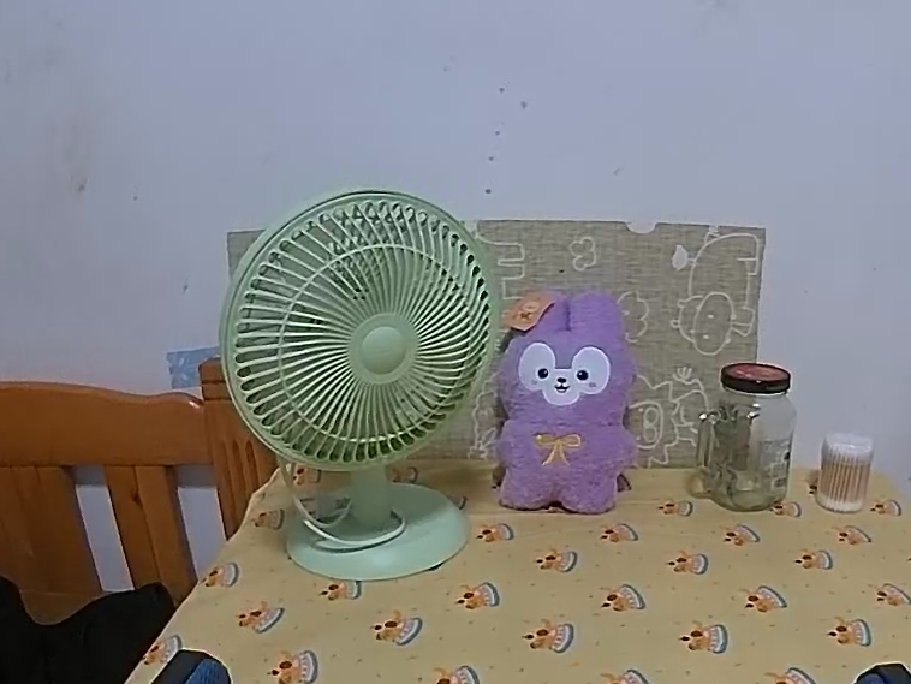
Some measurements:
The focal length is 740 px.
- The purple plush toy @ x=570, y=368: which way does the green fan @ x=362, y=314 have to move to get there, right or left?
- right
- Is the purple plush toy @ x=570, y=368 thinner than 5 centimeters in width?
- no
